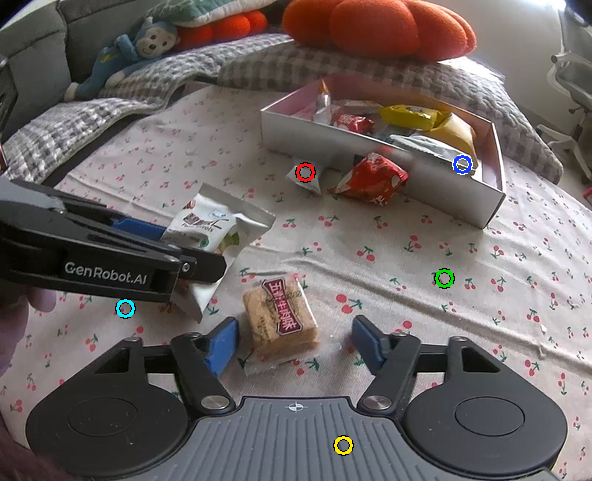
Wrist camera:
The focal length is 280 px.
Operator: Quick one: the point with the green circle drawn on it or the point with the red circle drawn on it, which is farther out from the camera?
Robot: the point with the red circle drawn on it
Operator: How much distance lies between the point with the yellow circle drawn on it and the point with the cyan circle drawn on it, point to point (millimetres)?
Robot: about 189mm
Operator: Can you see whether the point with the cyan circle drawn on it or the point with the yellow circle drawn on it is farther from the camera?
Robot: the point with the cyan circle drawn on it
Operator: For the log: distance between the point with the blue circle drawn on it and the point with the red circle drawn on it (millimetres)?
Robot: about 140mm
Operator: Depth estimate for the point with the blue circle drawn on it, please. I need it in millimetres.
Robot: about 195mm
